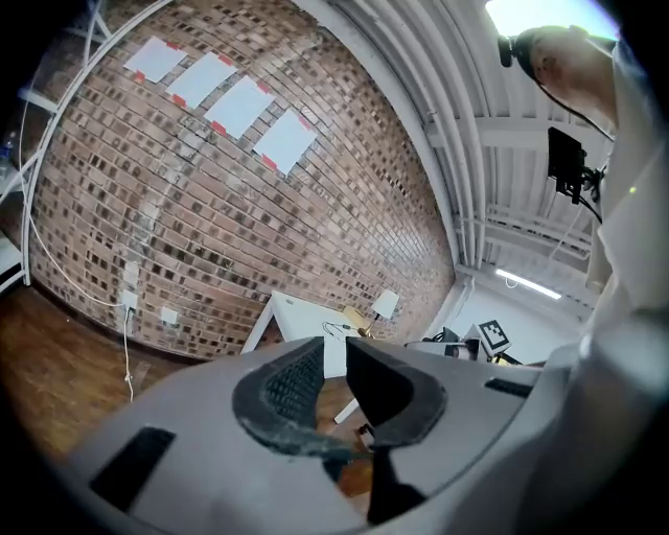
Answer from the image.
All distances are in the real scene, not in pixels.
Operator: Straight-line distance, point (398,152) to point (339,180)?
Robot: 662 mm
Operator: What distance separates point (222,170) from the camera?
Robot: 573 mm
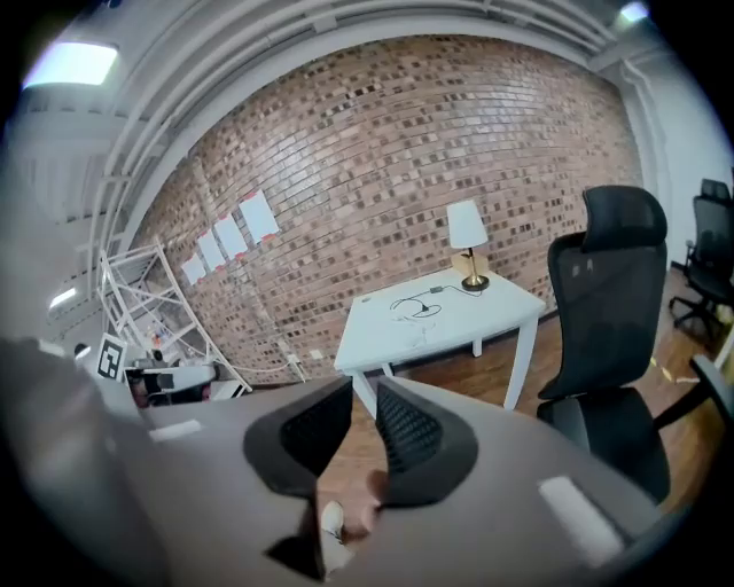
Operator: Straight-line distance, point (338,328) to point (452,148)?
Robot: 1385 mm
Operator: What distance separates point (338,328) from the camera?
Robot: 1258 mm
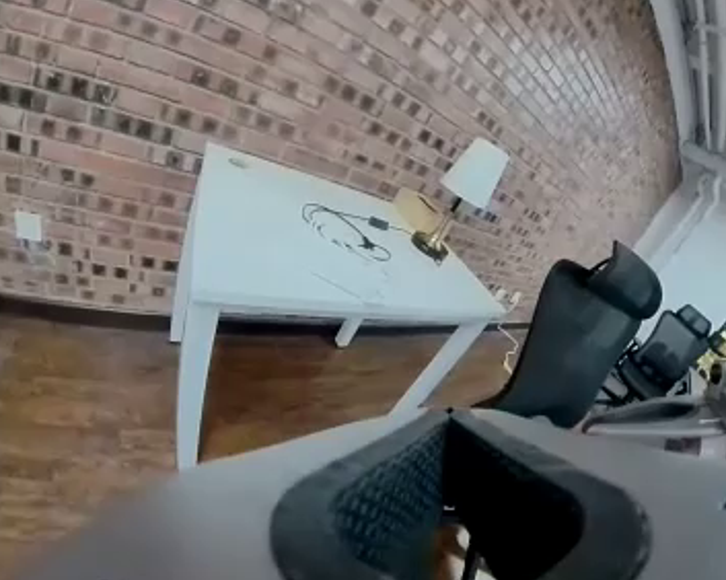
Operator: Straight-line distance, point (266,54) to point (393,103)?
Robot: 419 mm
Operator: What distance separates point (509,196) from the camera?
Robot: 1399 mm
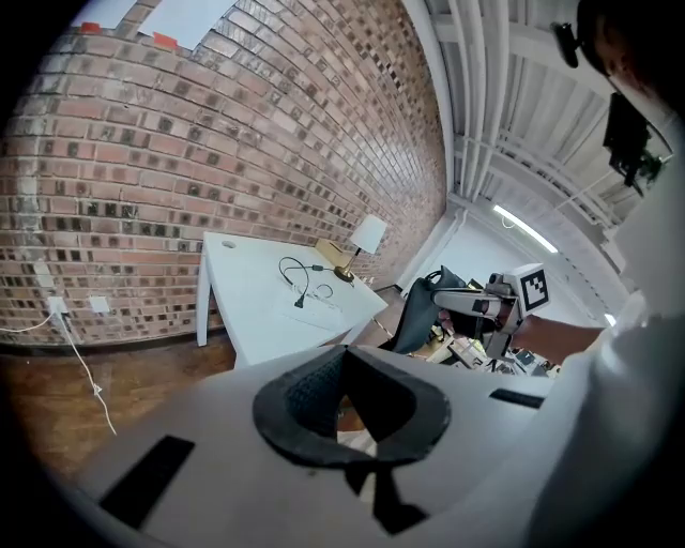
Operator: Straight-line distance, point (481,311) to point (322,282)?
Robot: 623 mm
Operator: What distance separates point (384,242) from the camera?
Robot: 1907 mm
